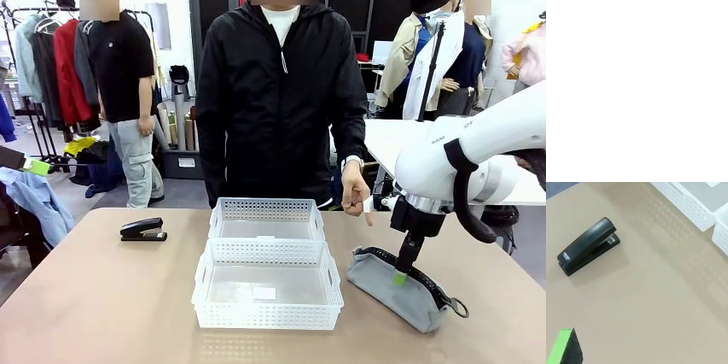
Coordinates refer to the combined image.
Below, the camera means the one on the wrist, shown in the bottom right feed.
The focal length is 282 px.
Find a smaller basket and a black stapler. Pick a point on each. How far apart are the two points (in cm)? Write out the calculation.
Smaller basket: pixel (680, 186), depth ≈ 52.3 cm
Black stapler: pixel (588, 247), depth ≈ 47.5 cm
Offset across the image ≈ 20.1 cm
Depth offset = 52.3 - 47.5 = 4.8 cm
Distance = √(offset across the image² + depth offset²) = √(20.1² + 4.8²) = 20.7 cm
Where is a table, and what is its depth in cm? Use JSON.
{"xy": [656, 292], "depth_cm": 48.7}
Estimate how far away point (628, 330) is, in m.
0.449
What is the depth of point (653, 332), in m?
0.450
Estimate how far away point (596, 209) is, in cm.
57.4
